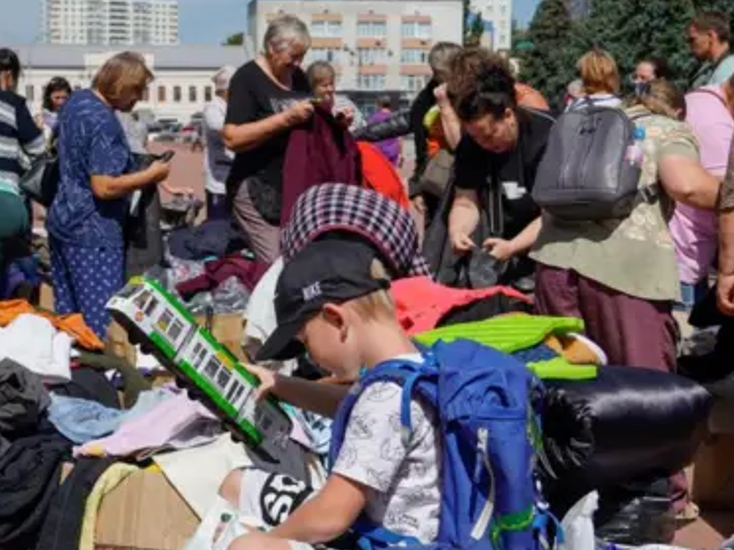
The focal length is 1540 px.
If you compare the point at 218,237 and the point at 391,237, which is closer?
the point at 391,237

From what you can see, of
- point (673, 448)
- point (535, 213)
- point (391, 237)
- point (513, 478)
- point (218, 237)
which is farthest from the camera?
point (218, 237)

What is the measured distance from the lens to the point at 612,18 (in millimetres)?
45992

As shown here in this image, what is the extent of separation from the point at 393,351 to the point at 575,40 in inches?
1978

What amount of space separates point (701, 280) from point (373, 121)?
4966 millimetres

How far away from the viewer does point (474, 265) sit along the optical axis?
6808 mm

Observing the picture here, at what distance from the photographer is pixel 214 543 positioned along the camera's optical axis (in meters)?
3.93

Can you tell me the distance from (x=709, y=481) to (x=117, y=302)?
342 cm

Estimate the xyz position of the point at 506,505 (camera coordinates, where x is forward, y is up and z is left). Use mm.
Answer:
(3542, -533, -321)

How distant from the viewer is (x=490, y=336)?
5.18 meters

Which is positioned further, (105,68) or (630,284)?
(105,68)

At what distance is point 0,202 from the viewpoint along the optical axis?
25.6ft

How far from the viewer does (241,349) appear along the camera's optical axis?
7382 mm

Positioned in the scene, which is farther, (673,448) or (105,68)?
(105,68)

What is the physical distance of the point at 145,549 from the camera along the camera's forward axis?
16.8 ft

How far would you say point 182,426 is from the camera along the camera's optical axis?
5458 mm

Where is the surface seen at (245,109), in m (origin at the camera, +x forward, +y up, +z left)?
(7.95, 0.85, 0.62)

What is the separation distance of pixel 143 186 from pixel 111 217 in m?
0.23

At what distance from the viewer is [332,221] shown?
4341 mm

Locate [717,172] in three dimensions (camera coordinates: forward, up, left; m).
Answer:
(6.67, 0.45, -1.52)

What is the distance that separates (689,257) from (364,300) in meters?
3.05

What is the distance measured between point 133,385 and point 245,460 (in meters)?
1.73

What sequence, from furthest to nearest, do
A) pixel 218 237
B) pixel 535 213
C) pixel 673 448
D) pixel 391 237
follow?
pixel 218 237 → pixel 535 213 → pixel 673 448 → pixel 391 237
